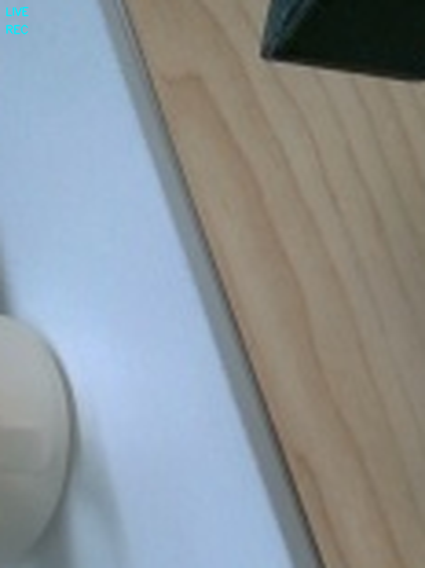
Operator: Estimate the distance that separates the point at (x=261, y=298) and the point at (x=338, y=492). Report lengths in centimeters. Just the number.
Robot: 6.0
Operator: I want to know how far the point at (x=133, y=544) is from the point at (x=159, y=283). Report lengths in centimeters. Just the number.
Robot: 7.4
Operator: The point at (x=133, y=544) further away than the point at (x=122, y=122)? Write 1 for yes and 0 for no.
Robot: 0
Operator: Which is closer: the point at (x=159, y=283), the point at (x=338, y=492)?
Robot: point at (x=338, y=492)
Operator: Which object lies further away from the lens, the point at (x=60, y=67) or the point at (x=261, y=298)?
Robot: point at (x=60, y=67)
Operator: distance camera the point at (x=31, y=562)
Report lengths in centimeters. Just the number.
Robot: 24.7
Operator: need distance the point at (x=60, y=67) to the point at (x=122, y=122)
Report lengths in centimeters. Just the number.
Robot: 4.4
